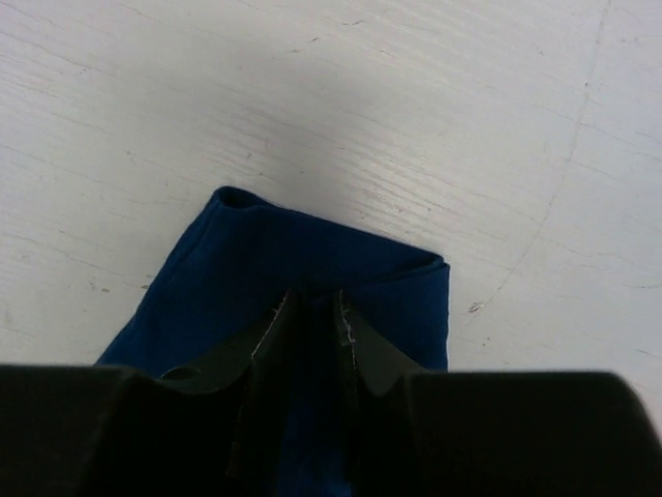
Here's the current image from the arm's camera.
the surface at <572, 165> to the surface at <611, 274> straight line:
4.7 cm
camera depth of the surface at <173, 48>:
13.1 cm
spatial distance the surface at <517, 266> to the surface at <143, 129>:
14.4 cm
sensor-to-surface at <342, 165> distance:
14.2 cm
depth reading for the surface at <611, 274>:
15.6 cm
